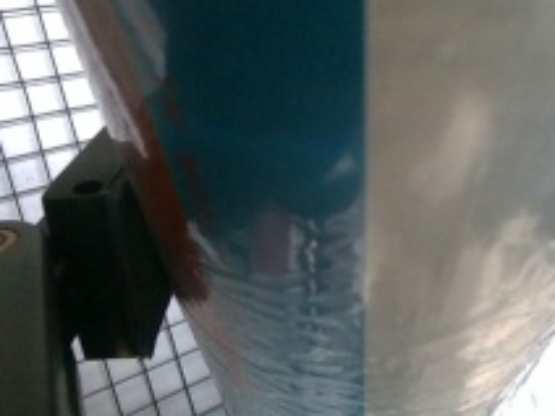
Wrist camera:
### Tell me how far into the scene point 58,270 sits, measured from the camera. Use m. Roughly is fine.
0.08 m

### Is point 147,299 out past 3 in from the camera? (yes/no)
yes

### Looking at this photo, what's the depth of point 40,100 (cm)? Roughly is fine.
21 cm

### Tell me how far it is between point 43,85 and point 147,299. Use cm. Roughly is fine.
15 cm

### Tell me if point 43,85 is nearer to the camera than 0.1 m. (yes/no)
no

